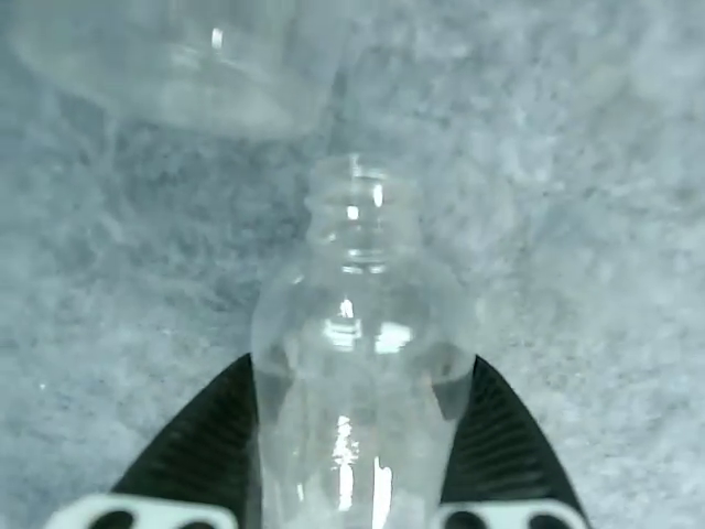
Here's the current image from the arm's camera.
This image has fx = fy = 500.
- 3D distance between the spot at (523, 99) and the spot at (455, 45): 1.6 cm
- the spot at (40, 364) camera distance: 13.0 cm
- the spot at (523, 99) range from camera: 9.1 cm
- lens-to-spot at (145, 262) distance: 11.3 cm
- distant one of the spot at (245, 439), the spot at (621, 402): The spot at (621, 402)
